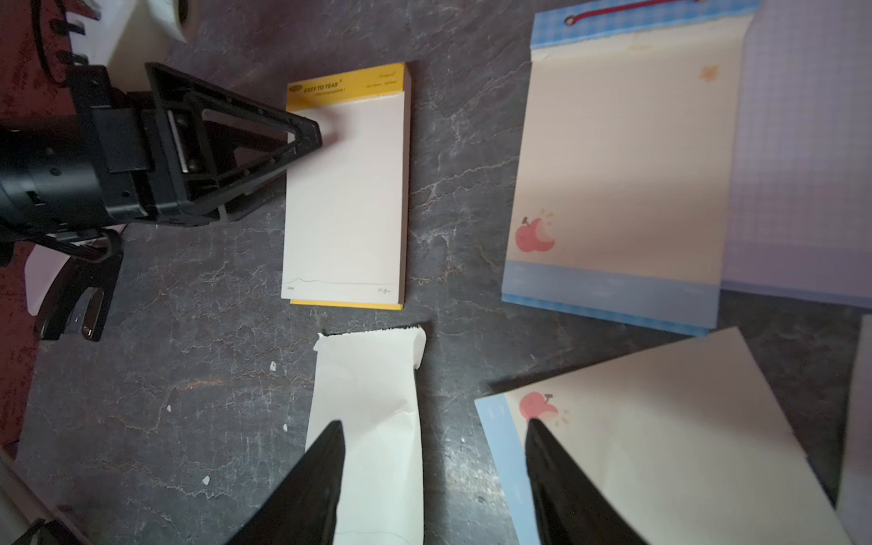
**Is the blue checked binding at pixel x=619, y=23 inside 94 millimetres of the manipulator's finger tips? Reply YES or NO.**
NO

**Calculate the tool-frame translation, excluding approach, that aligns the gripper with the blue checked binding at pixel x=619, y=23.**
right by 94 millimetres, up by 122 millimetres

